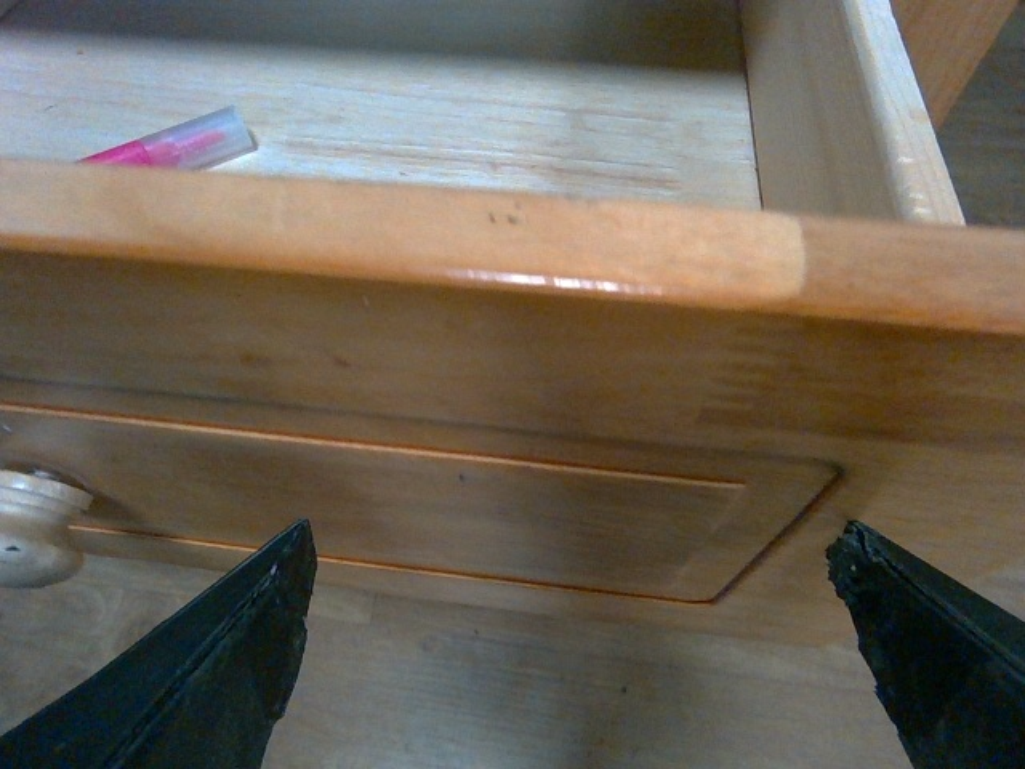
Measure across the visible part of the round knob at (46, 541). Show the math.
Real size ≈ 2.2 cm
Edges: (46, 475), (46, 585)
Size in pixels = 585 − 475 = 110 px
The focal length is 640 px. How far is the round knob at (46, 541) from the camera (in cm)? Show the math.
Depth = focal length × real size / size in pixels = 640 × 2.2 / 110 = 12.8 cm
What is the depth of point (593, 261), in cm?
6.6
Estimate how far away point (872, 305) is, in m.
0.063
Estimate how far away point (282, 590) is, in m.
0.085
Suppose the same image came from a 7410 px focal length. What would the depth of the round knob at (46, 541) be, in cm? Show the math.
Depth = focal length × real size / size in pixels = 7410 × 2.2 / 110 = 148.2 cm
